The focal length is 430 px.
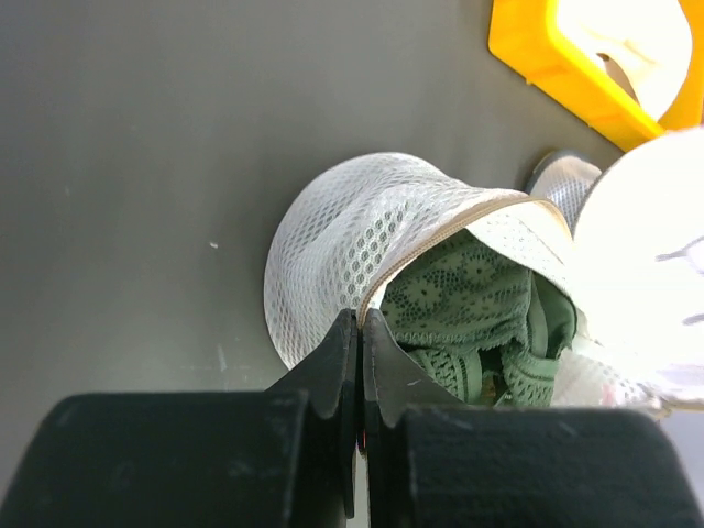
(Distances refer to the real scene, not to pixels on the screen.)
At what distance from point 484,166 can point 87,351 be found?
0.308m

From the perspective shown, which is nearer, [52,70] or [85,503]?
[85,503]

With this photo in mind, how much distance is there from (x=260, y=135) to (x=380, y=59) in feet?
0.346

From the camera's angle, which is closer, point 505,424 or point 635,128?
point 505,424

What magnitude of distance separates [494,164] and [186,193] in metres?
0.260

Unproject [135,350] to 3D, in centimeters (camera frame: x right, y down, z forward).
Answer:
(-10.6, 4.1, 20.3)

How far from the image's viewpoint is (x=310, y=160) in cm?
25.5

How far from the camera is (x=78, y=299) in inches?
7.38

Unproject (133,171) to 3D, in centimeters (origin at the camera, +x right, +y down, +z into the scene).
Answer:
(-10.4, -4.3, 19.8)

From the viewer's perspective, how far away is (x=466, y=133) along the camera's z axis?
0.342 meters

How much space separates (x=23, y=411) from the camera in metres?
0.178

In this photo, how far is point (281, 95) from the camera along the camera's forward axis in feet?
0.789

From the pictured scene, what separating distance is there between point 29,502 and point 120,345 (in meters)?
0.192

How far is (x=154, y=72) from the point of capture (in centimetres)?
20.0

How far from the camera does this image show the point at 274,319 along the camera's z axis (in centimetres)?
22.9

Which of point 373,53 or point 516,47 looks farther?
point 516,47

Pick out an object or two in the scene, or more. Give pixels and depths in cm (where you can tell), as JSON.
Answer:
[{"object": "green bra", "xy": [469, 308]}, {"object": "yellow bin", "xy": [550, 62], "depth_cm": 33.6}, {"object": "laundry bag", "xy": [329, 241]}]

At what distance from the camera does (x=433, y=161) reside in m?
0.321
